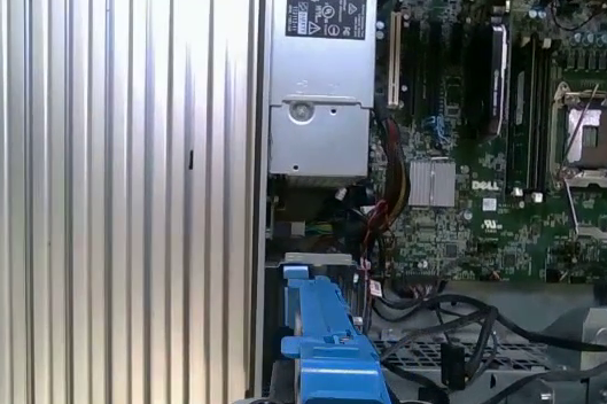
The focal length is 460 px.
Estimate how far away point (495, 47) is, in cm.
36.9
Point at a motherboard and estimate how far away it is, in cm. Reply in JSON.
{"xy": [512, 137], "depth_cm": 43.9}
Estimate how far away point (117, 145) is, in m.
0.463
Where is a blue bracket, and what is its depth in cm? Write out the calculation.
Position in the image: (343, 389)
Endpoints: (299, 389), (382, 374)
Size in the image = √((382 − 299)² + (389 − 374)²) = 84 px
True size ≈ 2.0 cm
Distance from the camera = focal length × true size ÷ size in the image = 460 × 2.0 ÷ 84 = 11.0 cm
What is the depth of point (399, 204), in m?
0.380
